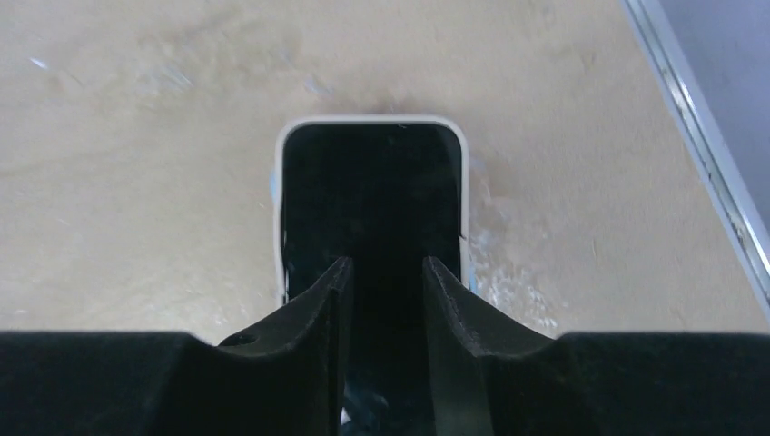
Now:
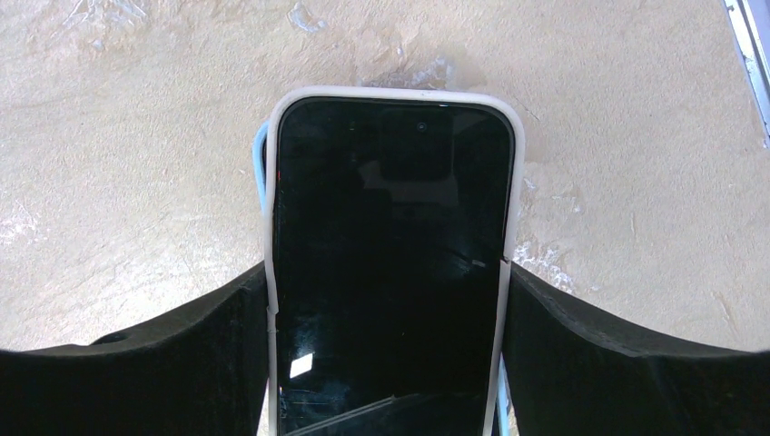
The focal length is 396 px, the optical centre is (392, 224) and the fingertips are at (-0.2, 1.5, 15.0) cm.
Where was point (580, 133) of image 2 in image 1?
[544, 173]
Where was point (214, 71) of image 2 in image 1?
[243, 125]
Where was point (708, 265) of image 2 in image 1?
[663, 284]
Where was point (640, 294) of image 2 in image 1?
[606, 309]
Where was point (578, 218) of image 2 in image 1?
[547, 243]
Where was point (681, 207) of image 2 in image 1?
[634, 234]
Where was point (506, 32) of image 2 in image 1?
[478, 93]
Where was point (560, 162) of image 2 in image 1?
[528, 196]
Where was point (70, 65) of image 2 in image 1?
[128, 123]
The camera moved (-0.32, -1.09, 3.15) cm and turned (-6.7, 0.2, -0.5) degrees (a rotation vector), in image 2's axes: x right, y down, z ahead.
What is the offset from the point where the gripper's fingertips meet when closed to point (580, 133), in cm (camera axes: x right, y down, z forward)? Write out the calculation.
Match in image 1: (544, 173)
Lens distortion: small
With the camera's turn undone = (544, 173) rotated by (6.7, -0.2, 0.5) degrees = (546, 126)
Parallax in x = 546 − 580 = -34 px
Pixels from centre = 546 − 392 = 154 px
Depth = (focal length × move right − pixels from centre × move ahead) / parallax = (396 × (-0.32) − 154 × 3.15) / (-34) = (-126.72 − 485.1) / (-34) = -611.82 / (-34) = 18.0 cm
Right of the camera = (x − centre x) × depth / focal length = (580 − 392) × 18.0 / 396 = 8.5 cm
Down from the camera = (y − centre y) × depth / focal length = (133 − 224) × 18.0 / 396 = -4.1 cm
Offset = (right, down, depth) − fingertips = (8.5, -4.1, 18.0) − (-0.2, 1.5, 15.0) = (8.7, -5.6, 3.0) cm
Between the fingers? no
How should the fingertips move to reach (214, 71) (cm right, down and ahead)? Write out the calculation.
Match in image 1: (243, 125)
Lens distortion: small
With the camera's turn undone = (243, 125) rotated by (6.7, -0.2, 0.5) degrees = (237, 73)
Parallax in x = 237 − 214 = 23 px
Pixels from centre = 237 − 392 = -155 px
Depth = (focal length × move right − pixels from centre × move ahead) / parallax = (396 × (-0.32) − (-155) × 3.15) / 23 = (-126.72 − (-488.25)) / 23 = 361.53 / 23 = 15.7 cm
Right of the camera = (x − centre x) × depth / focal length = (214 − 392) × 15.7 / 396 = -7.1 cm
Down from the camera = (y − centre y) × depth / focal length = (71 − 224) × 15.7 / 396 = -6.1 cm
Offset = (right, down, depth) − fingertips = (-7.1, -6.1, 15.7) − (-0.2, 1.5, 15.0) = (-6.9, -7.6, 0.7) cm
Between the fingers? no
